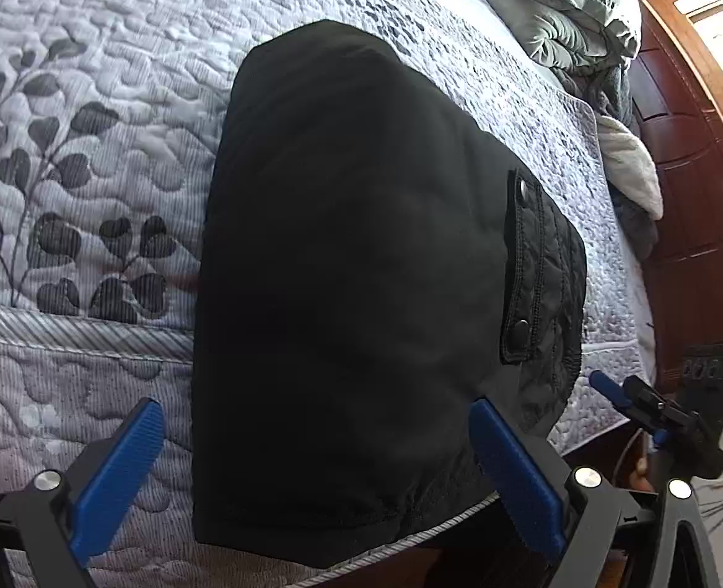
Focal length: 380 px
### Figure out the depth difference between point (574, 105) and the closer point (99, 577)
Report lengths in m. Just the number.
0.719

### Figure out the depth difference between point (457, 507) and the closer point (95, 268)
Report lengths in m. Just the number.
0.028

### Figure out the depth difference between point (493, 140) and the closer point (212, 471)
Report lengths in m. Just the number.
0.079

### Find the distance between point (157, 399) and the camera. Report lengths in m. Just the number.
0.143

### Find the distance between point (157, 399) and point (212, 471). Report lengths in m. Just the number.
0.044

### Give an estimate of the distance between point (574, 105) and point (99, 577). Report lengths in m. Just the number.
1.182

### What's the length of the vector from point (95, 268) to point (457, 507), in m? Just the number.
0.202

